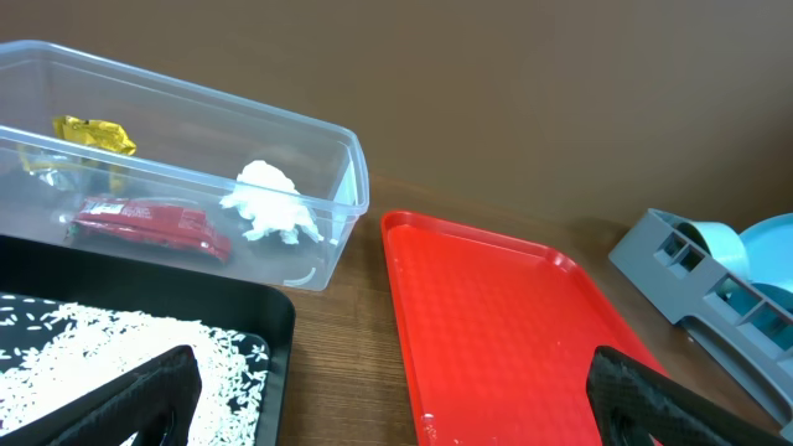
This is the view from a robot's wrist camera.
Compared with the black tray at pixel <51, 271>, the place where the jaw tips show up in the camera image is lower.
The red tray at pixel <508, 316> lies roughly 36 centimeters from the fingertips.
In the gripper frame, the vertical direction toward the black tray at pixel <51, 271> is down.
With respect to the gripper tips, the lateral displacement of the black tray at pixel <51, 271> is 22 centimeters to the left.
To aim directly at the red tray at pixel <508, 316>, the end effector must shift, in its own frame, down.
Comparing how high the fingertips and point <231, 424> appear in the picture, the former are higher.
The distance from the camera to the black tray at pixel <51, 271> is 26 centimeters.
